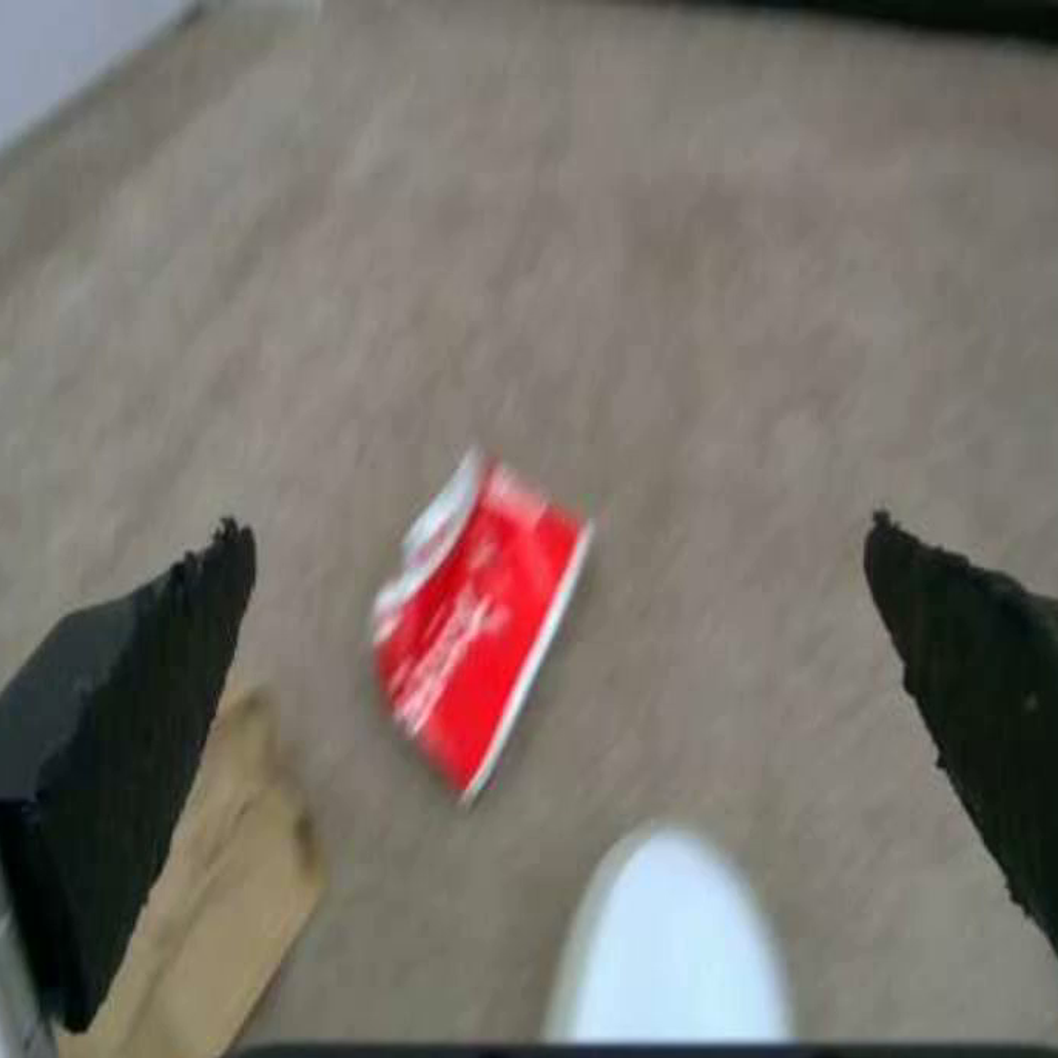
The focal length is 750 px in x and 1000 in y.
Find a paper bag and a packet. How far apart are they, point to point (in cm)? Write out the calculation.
Paper bag: at (201, 909), depth ~ 32.6 cm
Packet: at (478, 626), depth ~ 42.0 cm
Gap across the image ~ 14.7 cm
Depth gap = 42.0 - 32.6 = 9.4 cm
Total distance = sqrt(gap across the image**2 + depth gap**2) = sqrt(14.7**2 + 9.4**2) = 17.4 cm
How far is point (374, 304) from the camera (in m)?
0.65
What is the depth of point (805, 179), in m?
0.75
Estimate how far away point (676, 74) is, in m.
0.89
